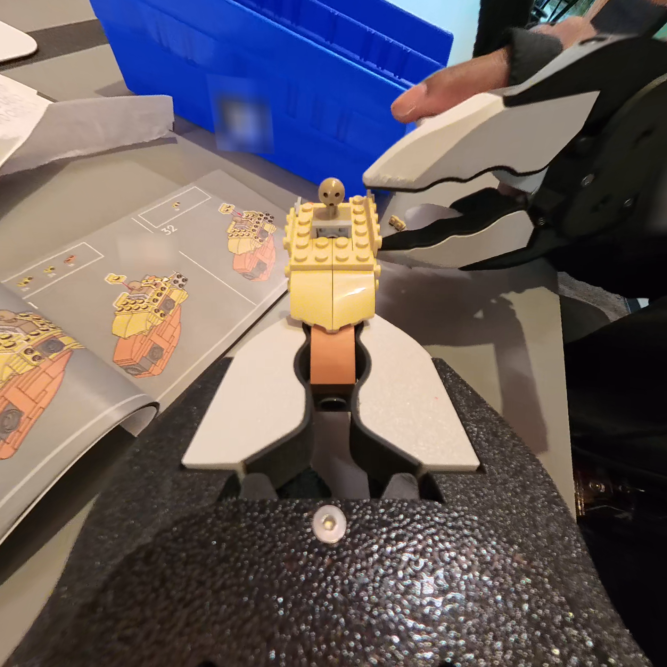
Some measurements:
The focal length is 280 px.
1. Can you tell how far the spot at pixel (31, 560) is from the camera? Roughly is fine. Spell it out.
Twelve centimetres
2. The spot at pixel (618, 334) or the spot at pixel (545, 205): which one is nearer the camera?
The spot at pixel (545, 205)
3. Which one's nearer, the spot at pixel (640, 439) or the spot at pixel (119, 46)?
The spot at pixel (640, 439)
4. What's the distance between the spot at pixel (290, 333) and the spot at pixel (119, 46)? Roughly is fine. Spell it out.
Thirty-four centimetres
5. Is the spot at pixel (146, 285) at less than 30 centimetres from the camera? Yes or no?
Yes
